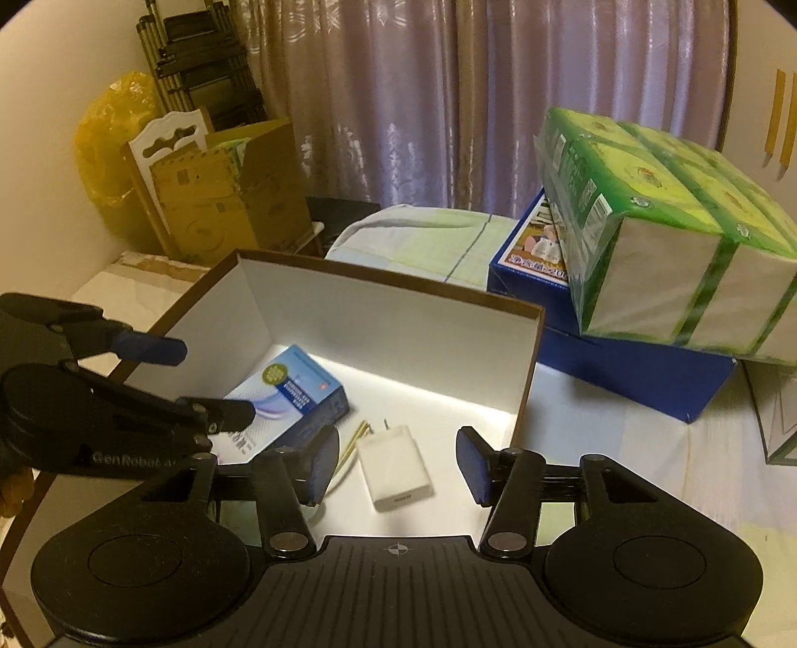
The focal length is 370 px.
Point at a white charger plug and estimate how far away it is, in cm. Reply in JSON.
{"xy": [393, 466], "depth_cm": 24.7}
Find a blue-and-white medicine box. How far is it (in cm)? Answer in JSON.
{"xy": [286, 393], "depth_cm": 27.5}
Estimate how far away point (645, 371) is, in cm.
26.0
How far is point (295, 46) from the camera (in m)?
1.106
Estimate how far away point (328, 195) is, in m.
1.624
